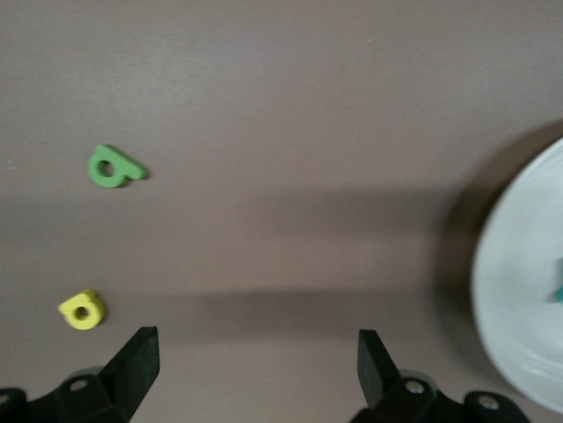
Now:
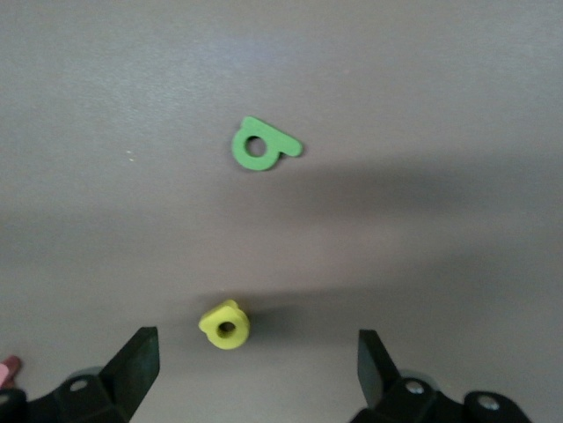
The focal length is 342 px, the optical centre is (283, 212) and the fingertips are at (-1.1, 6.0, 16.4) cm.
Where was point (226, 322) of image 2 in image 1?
[82, 307]
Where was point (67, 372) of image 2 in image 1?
out of view
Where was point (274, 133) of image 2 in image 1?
[121, 160]
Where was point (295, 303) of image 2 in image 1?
[141, 298]
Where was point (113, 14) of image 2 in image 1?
out of view
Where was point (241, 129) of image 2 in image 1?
[94, 154]
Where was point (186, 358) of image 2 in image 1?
[44, 334]
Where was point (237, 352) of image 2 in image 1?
[89, 332]
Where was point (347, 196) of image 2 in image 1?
[179, 215]
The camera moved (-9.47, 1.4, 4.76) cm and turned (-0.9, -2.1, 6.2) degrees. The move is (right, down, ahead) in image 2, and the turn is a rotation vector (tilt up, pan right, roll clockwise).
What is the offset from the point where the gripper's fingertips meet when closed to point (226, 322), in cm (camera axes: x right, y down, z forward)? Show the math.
In image 1: (82, 307)
Lens distortion: small
Corrected for the turn = (82, 307) rotated by (0.9, 2.1, -6.2) degrees = (110, 319)
Disparity in x = 110 - 226 = -116 px
Pixels from centre = 110 - 283 = -173 px
Depth = (focal length * move right - pixels from centre * move ahead) / disparity = (342 * (-9.47) - (-173) * 4.76) / (-116) = (-3238.74 - (-823.48)) / (-116) = -2415.26 / (-116) = 20.8 cm
Right of the camera = (x - centre x) * depth / focal length = (226 - 283) * 20.8 / 342 = -3.5 cm
Down from the camera = (y - centre y) * depth / focal length = (322 - 212) * 20.8 / 342 = 6.7 cm
Offset = (right, down, depth) - fingertips = (-3.5, 6.7, 20.8) - (-1.1, 6.0, 16.4) = (-2.4, 0.7, 4.4) cm
If I closed now, would that point be between the fingertips? no
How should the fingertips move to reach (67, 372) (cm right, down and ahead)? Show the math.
In image 1: out of view, so can't triangulate
Estimated depth: about 21.3 cm
Right of the camera: about -13.7 cm
Down from the camera: about 10.1 cm
Offset = (right, down, depth) - fingertips = (-13.7, 10.1, 21.3) - (-1.1, 6.0, 16.4) = (-12.6, 4.1, 4.9) cm
If I closed now, would that point be between the fingertips? no
